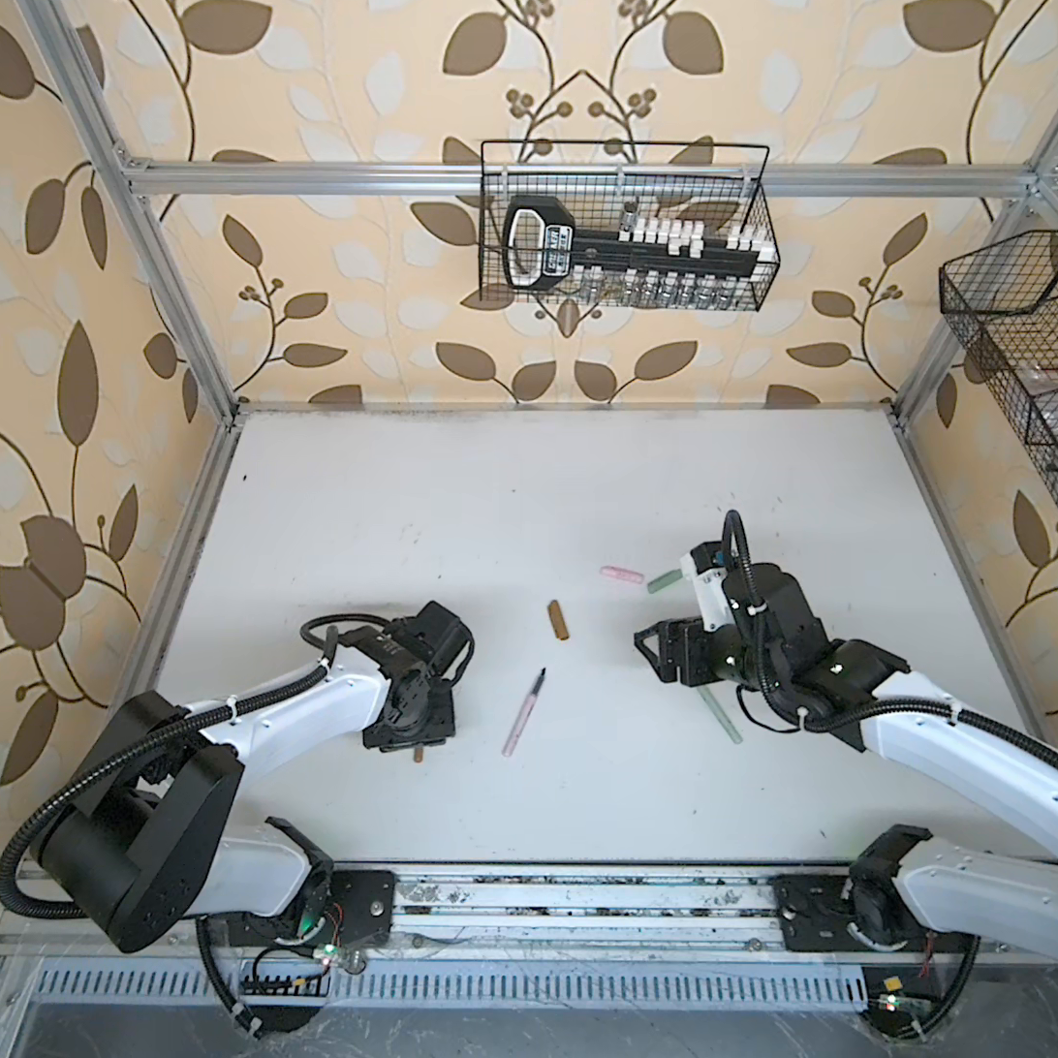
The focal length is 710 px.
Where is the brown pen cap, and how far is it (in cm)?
(560, 626), 95.7 cm
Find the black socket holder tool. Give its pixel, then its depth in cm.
(639, 262), 85.5 cm
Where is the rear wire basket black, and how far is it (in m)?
(568, 223), 0.830 m
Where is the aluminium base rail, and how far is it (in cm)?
(464, 938), 73.8 cm
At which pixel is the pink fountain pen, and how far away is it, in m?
(523, 718), 0.883 m
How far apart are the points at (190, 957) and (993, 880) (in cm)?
74.6
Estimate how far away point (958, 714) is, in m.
0.519
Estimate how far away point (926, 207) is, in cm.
97.7
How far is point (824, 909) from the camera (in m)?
0.750
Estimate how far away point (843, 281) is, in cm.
106.6
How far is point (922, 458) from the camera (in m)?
1.213
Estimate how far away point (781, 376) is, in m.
1.202
